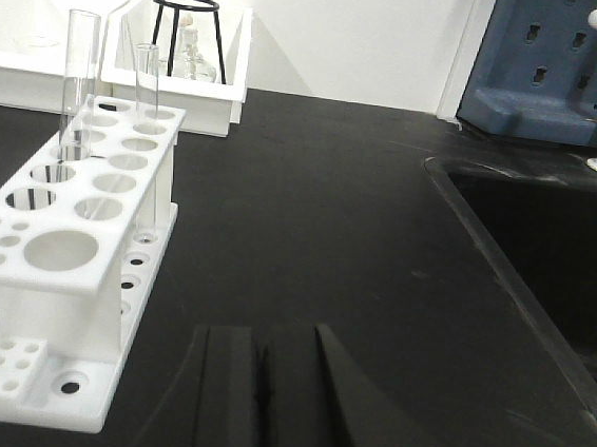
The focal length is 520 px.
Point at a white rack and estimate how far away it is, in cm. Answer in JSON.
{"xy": [60, 273], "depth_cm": 22.3}
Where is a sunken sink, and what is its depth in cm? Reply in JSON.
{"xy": [534, 240], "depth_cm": 66.5}
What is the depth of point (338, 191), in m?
0.547
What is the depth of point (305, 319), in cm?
36.6
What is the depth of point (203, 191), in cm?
50.3
